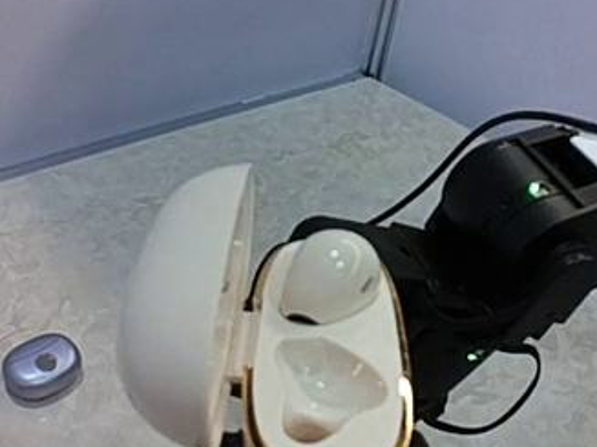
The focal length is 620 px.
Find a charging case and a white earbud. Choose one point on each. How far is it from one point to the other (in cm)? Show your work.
Charging case: pixel (327, 402), depth ≈ 7.8 cm
White earbud: pixel (335, 270), depth ≈ 8.9 cm
Difference in the image plane ≈ 1.6 cm
Depth difference = 8.9 - 7.8 = 1.1 cm
Straight-line distance = √(difference in the image plane² + depth difference²) = √(1.6² + 1.1²) = 1.9 cm
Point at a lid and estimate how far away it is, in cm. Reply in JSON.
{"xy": [188, 276], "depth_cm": 8.3}
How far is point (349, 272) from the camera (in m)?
0.089
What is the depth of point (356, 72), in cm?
110.8
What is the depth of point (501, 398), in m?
0.489
